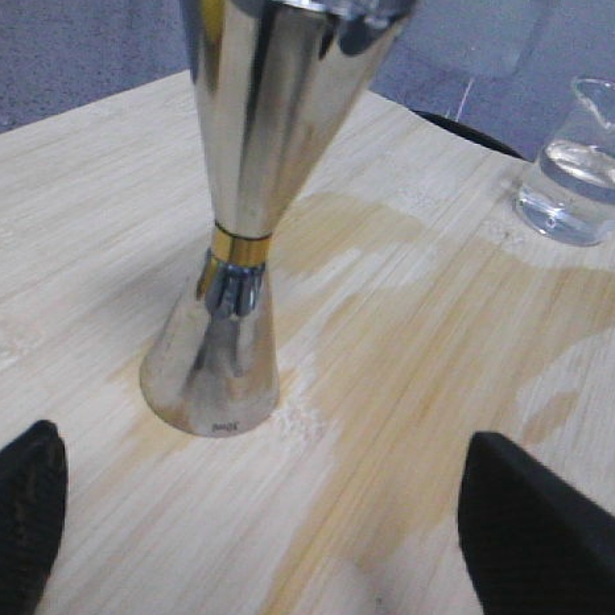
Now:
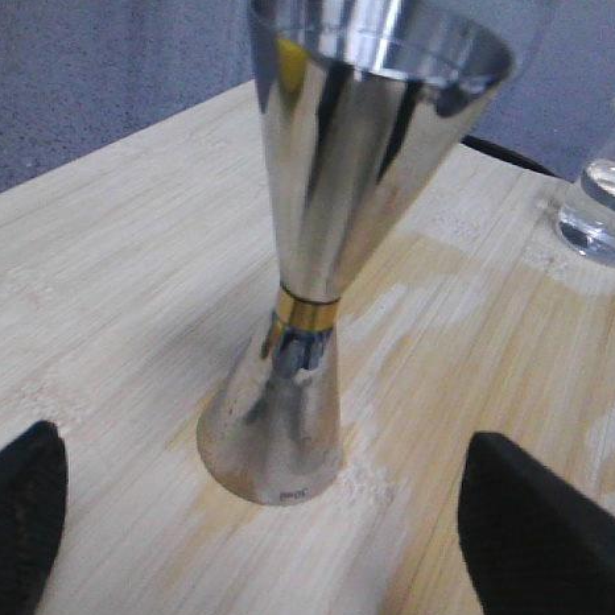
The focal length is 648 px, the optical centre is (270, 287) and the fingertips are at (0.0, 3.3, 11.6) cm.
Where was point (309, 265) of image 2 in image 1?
[239, 202]
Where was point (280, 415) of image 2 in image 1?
[214, 349]
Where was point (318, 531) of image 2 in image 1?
[246, 461]
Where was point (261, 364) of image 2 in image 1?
[197, 299]
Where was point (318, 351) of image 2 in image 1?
[251, 287]
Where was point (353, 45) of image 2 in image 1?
out of view
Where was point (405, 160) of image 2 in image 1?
[320, 97]
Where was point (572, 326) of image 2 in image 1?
[518, 295]
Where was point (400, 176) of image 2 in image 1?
[316, 114]
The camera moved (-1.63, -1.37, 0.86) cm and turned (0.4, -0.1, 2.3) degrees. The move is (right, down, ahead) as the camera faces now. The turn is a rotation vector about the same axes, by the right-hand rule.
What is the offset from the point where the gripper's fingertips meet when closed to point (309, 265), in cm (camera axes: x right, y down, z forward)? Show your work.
Match in image 1: (239, 202)
Lens distortion: small
Without the rotation = (239, 202) rotated by (-0.4, 0.1, -2.3) degrees = (237, 208)
Disparity in x = 237 − 309 = -72 px
Pixels from centre = 237 − 270 = -33 px
Depth = (focal length × move right − pixels from centre × move ahead) ÷ disparity = (648 × (-1.63) − (-33) × 0.86) ÷ (-72) = (-1056.24 − (-28.38)) ÷ (-72) = -1027.86 ÷ (-72) = 14.3 cm
Right of the camera = (x − centre x) × depth ÷ focal length = (309 − 270) × 14.3 ÷ 648 = 0.9 cm
Down from the camera = (y − centre y) × depth ÷ focal length = (265 − 287) × 14.3 ÷ 648 = -0.5 cm
Offset = (right, down, depth) − fingertips = (0.9, -0.5, 14.3) − (0.0, 3.3, 11.6) = (0.9, -3.8, 2.7) cm
Would closing now pinch that exact spot? no
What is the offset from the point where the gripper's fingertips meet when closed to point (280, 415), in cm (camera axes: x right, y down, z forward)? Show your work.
Match in image 1: (214, 349)
Lens distortion: small
Without the rotation = (214, 349) rotated by (-0.4, 0.1, -2.3) degrees = (218, 356)
Disparity in x = 218 − 280 = -62 px
Pixels from centre = 218 − 270 = -52 px
Depth = (focal length × move right − pixels from centre × move ahead) ÷ disparity = (648 × (-1.63) − (-52) × 0.86) ÷ (-62) = (-1056.24 − (-44.72)) ÷ (-62) = -1011.52 ÷ (-62) = 16.3 cm
Right of the camera = (x − centre x) × depth ÷ focal length = (280 − 270) × 16.3 ÷ 648 = 0.3 cm
Down from the camera = (y − centre y) × depth ÷ focal length = (415 − 287) × 16.3 ÷ 648 = 3.2 cm
Offset = (right, down, depth) − fingertips = (0.3, 3.2, 16.3) − (0.0, 3.3, 11.6) = (0.3, -0.1, 4.7) cm
Would closing now pinch that exact spot? no
